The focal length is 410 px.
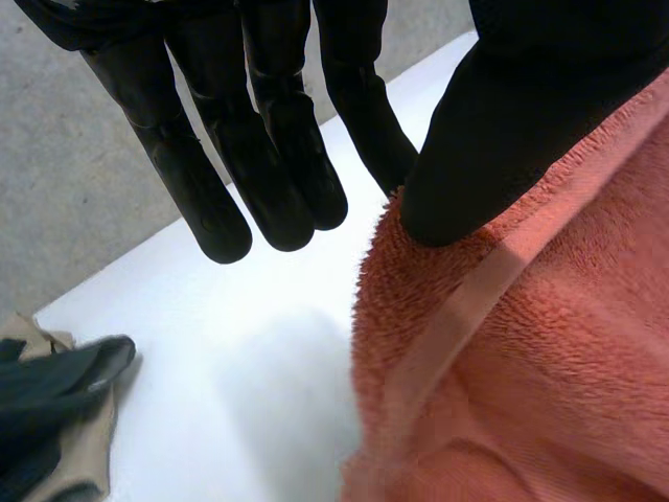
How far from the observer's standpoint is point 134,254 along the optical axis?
2.090ft

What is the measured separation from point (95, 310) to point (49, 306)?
15.7cm

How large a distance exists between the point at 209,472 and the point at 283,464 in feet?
0.170

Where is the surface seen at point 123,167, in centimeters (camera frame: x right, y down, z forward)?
(-32.8, -13.4, 63.2)

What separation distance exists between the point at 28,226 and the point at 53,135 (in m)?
0.136

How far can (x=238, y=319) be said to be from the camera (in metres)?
0.364

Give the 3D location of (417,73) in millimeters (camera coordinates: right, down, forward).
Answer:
(160, -354, 799)

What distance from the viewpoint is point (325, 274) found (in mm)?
365

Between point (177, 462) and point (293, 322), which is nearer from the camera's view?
point (177, 462)

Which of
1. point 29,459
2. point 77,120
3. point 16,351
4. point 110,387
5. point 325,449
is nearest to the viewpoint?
point 325,449

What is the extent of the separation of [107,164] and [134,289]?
0.738 feet

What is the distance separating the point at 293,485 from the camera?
0.725 ft

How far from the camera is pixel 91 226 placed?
629 mm

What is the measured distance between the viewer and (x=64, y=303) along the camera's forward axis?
0.592 m

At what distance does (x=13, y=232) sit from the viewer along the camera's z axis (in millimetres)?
578

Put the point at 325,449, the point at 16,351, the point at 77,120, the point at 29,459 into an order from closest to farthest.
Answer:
the point at 325,449
the point at 29,459
the point at 16,351
the point at 77,120

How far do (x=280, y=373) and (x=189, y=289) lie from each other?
206 millimetres

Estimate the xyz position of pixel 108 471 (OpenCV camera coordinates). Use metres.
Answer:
(-0.155, 0.147, 0.277)

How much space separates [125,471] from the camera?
0.275m

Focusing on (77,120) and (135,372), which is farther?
(77,120)

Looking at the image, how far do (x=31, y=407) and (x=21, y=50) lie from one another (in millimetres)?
504

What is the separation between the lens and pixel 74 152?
593mm
